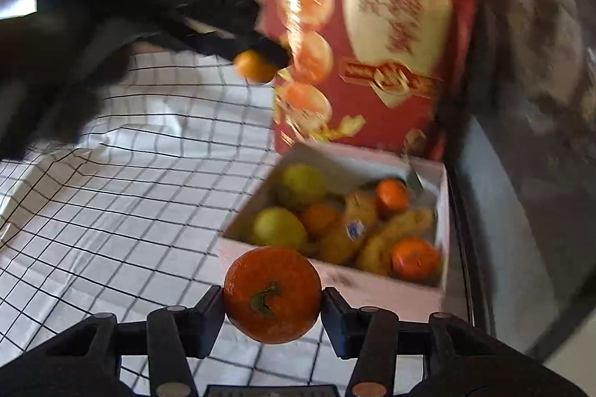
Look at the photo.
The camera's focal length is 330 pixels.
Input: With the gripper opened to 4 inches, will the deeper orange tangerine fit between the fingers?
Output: yes
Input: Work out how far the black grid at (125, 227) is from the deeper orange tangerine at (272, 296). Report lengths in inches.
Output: 13.8 inches
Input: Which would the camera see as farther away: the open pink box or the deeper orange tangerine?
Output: the open pink box
